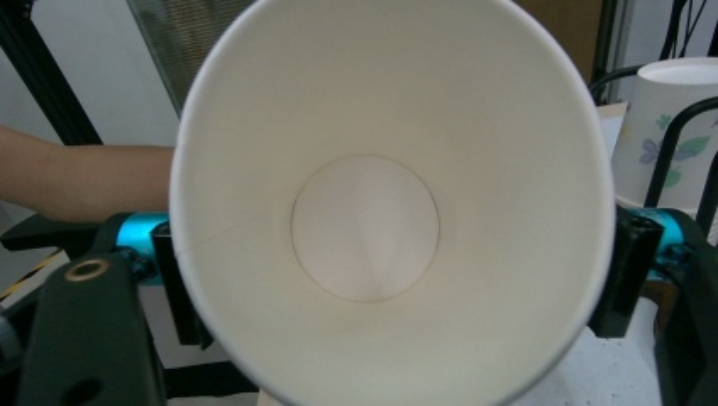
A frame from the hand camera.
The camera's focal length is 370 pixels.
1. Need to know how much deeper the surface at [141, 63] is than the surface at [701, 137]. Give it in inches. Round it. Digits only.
70
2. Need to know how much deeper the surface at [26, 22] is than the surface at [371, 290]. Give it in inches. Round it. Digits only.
45
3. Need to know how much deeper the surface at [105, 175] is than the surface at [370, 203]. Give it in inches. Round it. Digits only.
9
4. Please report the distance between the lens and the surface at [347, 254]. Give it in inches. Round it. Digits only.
4
